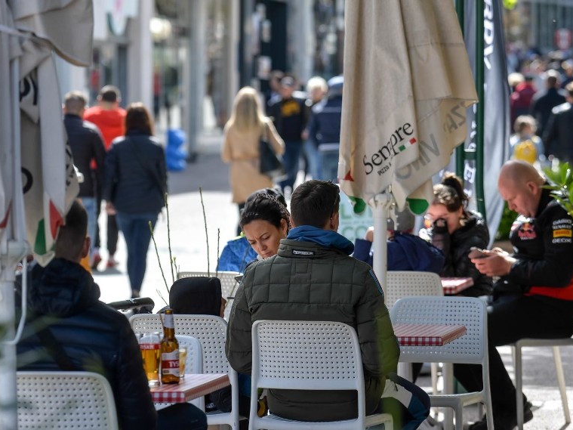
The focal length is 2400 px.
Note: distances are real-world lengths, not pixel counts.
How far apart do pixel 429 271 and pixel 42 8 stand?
6798 mm

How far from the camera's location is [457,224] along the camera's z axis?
14408mm

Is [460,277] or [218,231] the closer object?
[218,231]

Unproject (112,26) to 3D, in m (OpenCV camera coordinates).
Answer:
(-3.17, -3.43, 43.78)

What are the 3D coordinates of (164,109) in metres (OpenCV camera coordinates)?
(-2.62, -2.28, 51.84)

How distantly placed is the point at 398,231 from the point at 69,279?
22.8 ft

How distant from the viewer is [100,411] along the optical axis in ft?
23.4

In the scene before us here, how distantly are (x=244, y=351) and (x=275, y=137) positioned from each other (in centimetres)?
1768

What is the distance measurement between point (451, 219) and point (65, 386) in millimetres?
7461

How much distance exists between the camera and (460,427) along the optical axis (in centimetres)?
1076

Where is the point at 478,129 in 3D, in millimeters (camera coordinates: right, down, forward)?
(1357, -604, 17002)

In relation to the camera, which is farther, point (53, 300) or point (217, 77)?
point (217, 77)

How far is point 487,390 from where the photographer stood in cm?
1090

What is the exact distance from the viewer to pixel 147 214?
68.5ft

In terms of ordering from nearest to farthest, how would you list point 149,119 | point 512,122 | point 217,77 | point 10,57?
point 10,57, point 149,119, point 512,122, point 217,77

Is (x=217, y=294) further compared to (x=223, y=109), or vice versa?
(x=223, y=109)

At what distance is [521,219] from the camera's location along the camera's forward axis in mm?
13330

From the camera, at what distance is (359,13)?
1056cm

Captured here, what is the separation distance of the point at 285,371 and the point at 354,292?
584mm

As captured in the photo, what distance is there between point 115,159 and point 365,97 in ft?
34.5

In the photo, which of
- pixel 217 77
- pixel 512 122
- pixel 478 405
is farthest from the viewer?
pixel 217 77

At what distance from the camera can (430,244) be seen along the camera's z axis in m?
13.8

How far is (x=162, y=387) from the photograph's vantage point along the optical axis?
807cm
